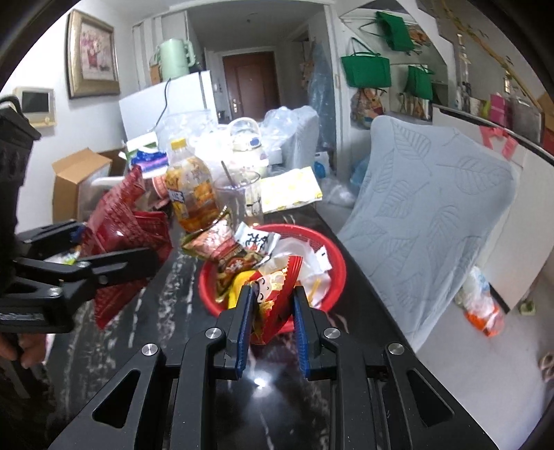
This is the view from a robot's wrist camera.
distance from point (334, 206) to the red basket at pixel (337, 273)	165.2 cm
pale blue leaf-pattern cover position in the image	(432, 214)
